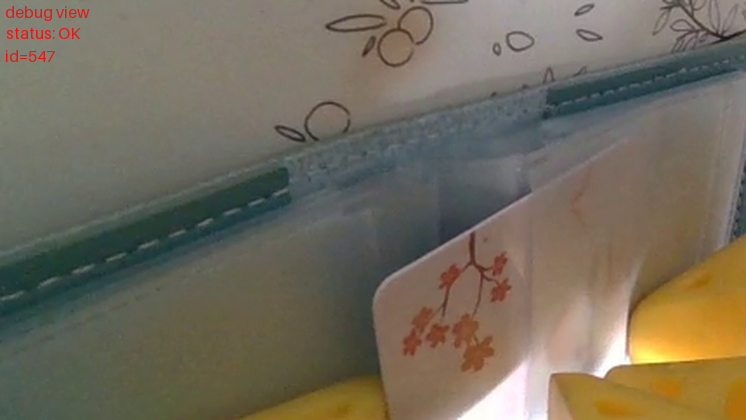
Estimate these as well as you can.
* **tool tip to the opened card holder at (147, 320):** 4.5cm
